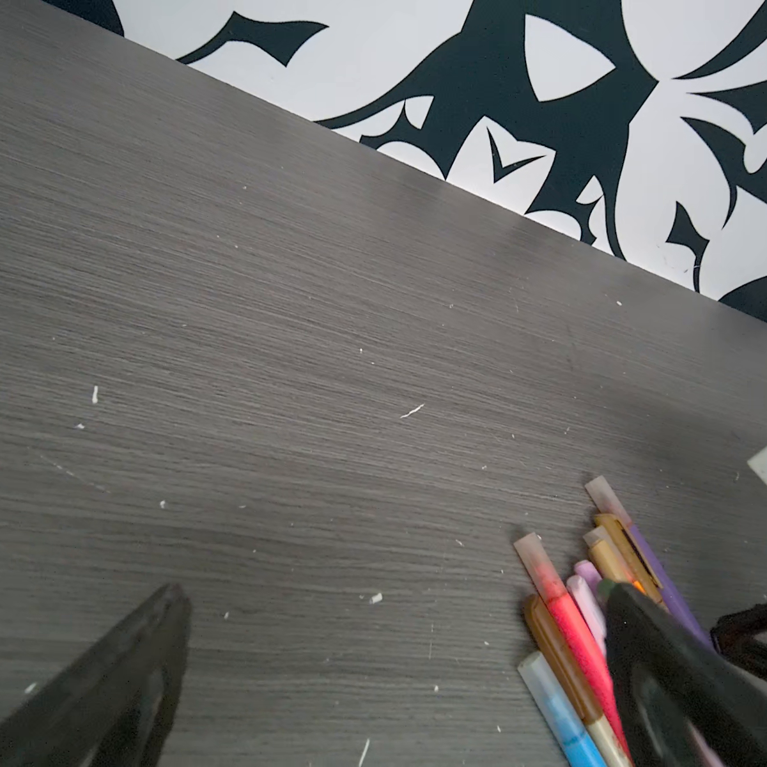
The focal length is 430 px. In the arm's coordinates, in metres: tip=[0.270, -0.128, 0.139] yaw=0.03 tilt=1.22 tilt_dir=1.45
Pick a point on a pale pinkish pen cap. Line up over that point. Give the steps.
Pale pinkish pen cap: at (532, 552)
Going straight down, the gripper lands at: (270, 693)
Error right in the image ≈ 0.144 m
Error up in the image ≈ 0.070 m
Image right, in the arm's axes = (cos(yaw), sin(yaw)) = (cos(0.03), sin(0.03)) = (1.000, 0.030)
Image up, in the arm's axes = (-sin(yaw), cos(yaw)) = (-0.030, 1.000)
Move = error right × image right + error up × image up = 0.144 × (1.000, 0.030) + 0.070 × (-0.030, 1.000) = (0.142, 0.074) m
Target = tip + move = (0.270, -0.128) + (0.142, 0.074) = (0.412, -0.054) m
Distance to move = √(0.142² + 0.074²) = 0.160 m
Lined up already (within 0.02 m)? 0.160 ≥ 0.02, so no
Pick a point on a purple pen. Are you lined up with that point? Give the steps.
Purple pen: at (600, 491)
Going straight down, the gripper lands at: (270, 693)
Error right in the image ≈ 0.221 m
Error up in the image ≈ 0.122 m
Image right, in the arm's axes = (cos(yaw), sin(yaw)) = (cos(0.03), sin(0.03)) = (1.000, 0.030)
Image up, in the arm's axes = (-sin(yaw), cos(yaw)) = (-0.030, 1.000)
Move = error right × image right + error up × image up = 0.221 × (1.000, 0.030) + 0.122 × (-0.030, 1.000) = (0.217, 0.129) m
Target = tip + move = (0.270, -0.128) + (0.217, 0.129) = (0.487, 0.001) m
Distance to move = √(0.217² + 0.129²) = 0.252 m
Lined up (within 0.02 m)? 0.252 ≥ 0.02, so no
